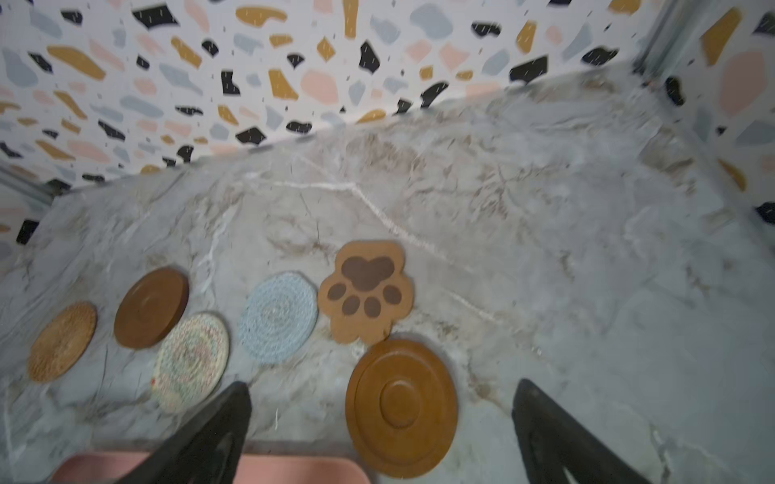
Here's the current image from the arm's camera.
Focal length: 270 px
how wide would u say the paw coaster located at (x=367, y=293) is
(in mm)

About 118 mm, judging by the image.

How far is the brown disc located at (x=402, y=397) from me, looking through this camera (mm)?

269 mm or so.

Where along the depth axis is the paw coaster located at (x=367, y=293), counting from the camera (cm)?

Roughly 32.4 cm.

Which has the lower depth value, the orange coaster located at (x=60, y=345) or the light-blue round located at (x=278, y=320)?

Looks like the light-blue round.

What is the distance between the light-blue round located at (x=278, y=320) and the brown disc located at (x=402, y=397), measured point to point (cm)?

I'd say 17.1 cm.

